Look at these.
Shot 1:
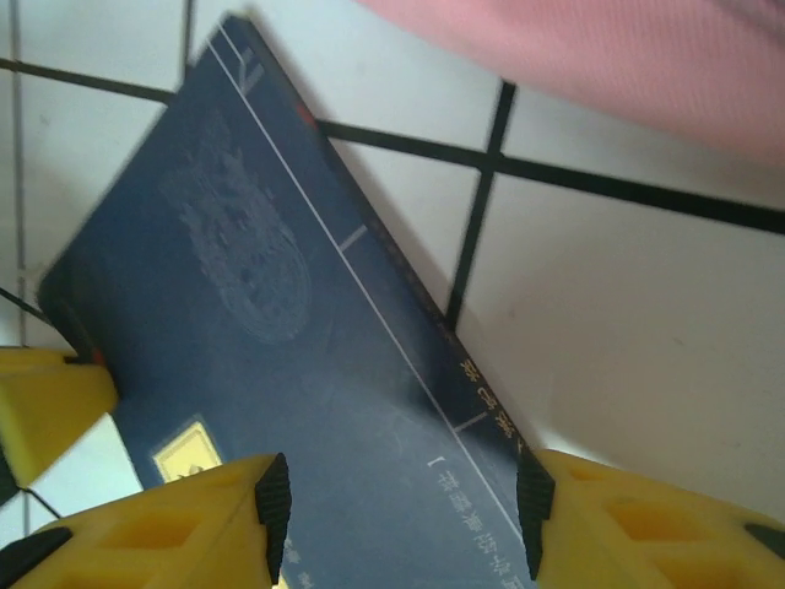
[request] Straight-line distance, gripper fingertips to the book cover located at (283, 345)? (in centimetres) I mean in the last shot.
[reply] 5.5 centimetres.
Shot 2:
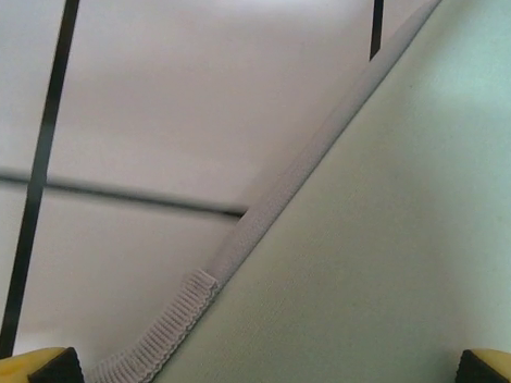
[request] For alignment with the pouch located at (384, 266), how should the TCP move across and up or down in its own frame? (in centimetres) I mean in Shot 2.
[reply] Right 2.7 centimetres; up 1.8 centimetres.
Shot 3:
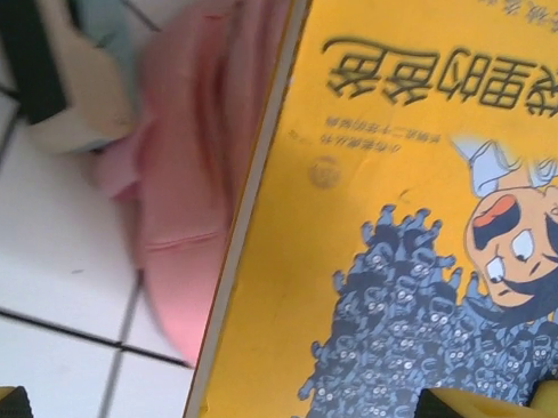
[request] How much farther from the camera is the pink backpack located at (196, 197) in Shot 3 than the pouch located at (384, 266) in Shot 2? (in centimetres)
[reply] 13.3 centimetres.
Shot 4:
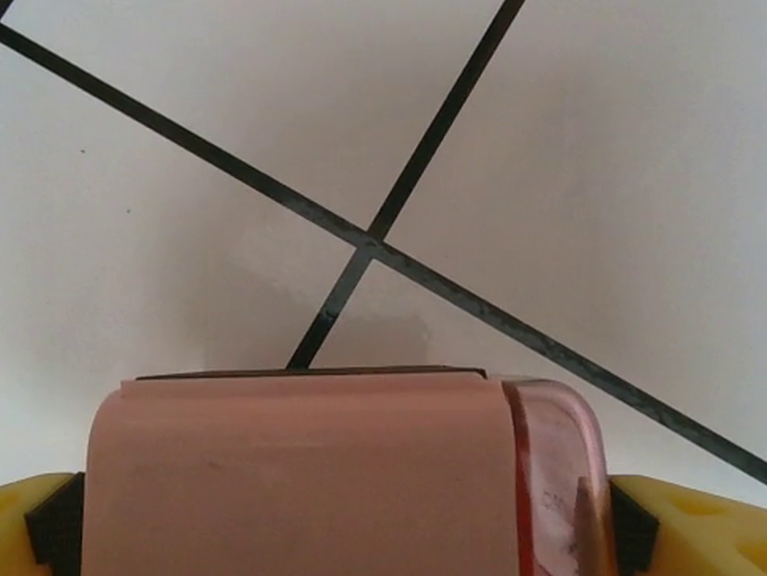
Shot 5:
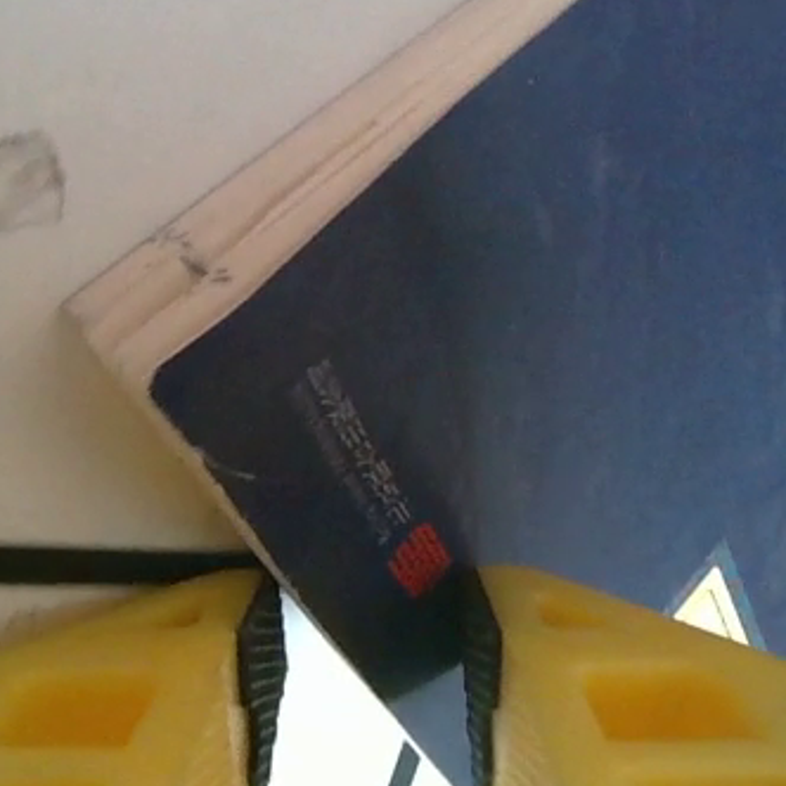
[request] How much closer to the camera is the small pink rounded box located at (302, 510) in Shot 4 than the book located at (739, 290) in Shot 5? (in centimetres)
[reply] 3.8 centimetres.
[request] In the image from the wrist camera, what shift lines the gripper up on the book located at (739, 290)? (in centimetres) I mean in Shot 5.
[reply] Right 4.3 centimetres; up 2.2 centimetres.
